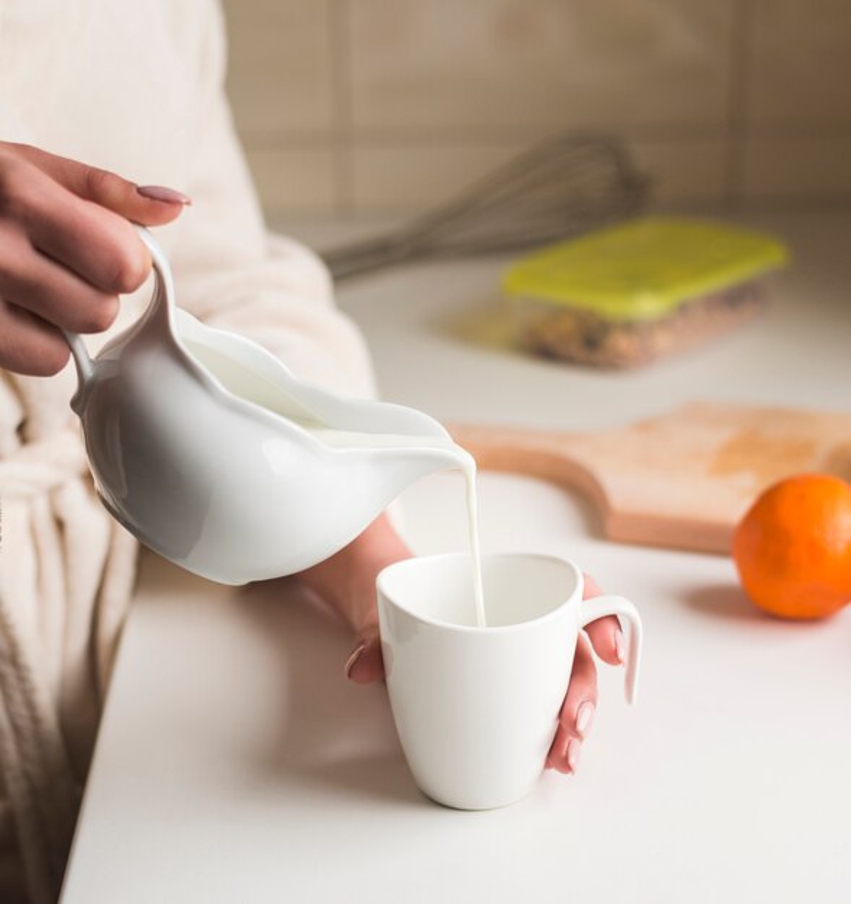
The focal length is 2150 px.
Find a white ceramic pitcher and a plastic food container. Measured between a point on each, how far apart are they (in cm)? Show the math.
White ceramic pitcher: at (236, 446), depth: about 81.6 cm
Plastic food container: at (639, 289), depth: about 133.1 cm
Difference in the image plane: about 22.7 cm
Depth difference = 133.1 - 81.6 = 51.5 cm
Straight-line distance = sqrt(difference in the image plane^2 + depth difference^2) = sqrt(22.7^2 + 51.5^2) = 56.3 cm
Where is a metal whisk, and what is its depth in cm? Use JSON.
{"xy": [513, 207], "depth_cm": 171.1}
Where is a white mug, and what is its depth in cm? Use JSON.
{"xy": [484, 669], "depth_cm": 83.9}
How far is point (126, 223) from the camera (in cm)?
81.6
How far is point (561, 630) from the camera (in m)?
0.845
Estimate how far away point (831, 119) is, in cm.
168.7
